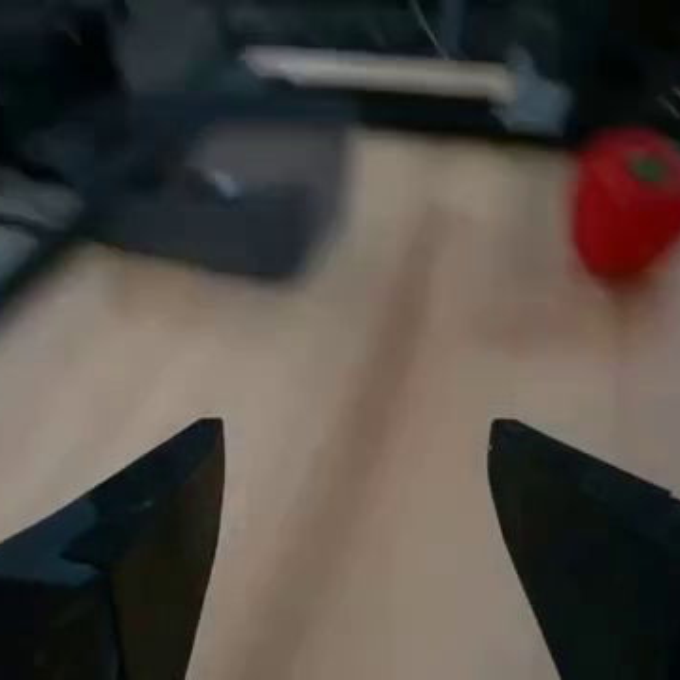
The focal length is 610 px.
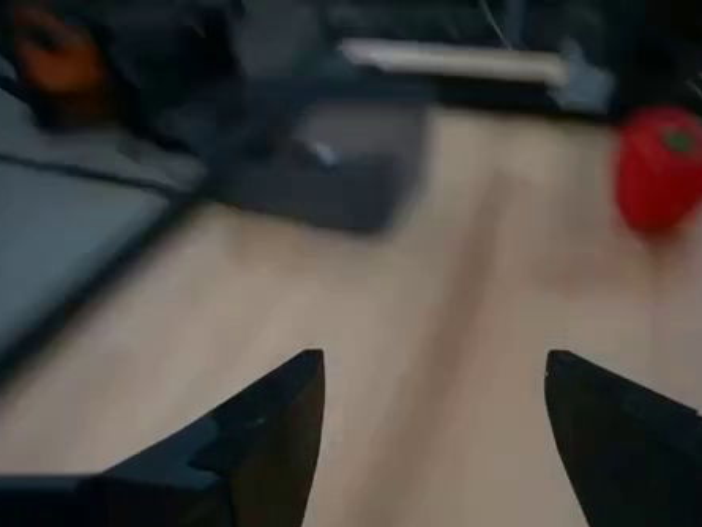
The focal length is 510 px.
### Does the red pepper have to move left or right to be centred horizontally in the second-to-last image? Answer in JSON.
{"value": "left"}

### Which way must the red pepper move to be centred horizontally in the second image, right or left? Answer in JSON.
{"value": "left"}

